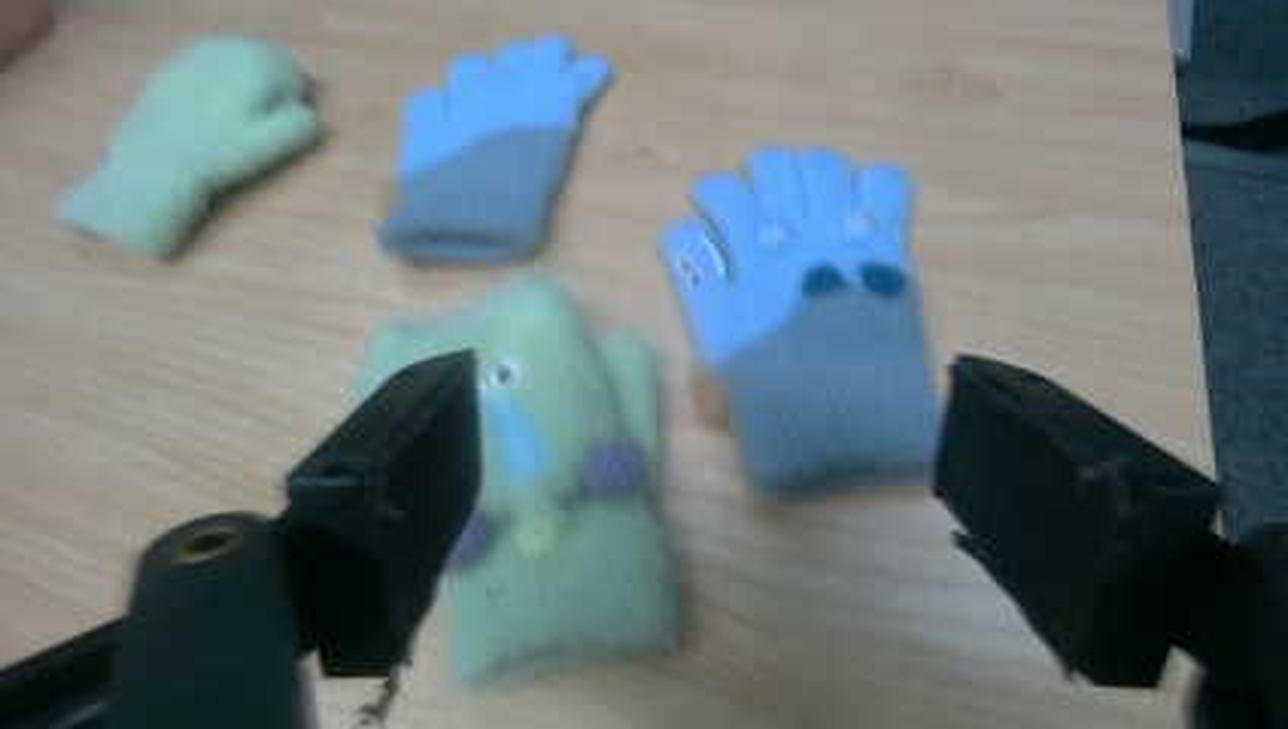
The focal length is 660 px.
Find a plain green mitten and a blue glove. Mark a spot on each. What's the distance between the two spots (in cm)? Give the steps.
Plain green mitten: pixel (189, 144), depth ≈ 26.5 cm
Blue glove: pixel (493, 144), depth ≈ 25.5 cm
Difference in the image plane ≈ 12.6 cm
Depth difference = 26.5 - 25.5 = 1.0 cm
Distance = √(difference in the image plane² + depth difference²) = √(12.6² + 1.0²) = 12.6 cm
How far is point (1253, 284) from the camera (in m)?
0.885
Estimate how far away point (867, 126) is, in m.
0.258
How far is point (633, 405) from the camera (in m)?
0.188
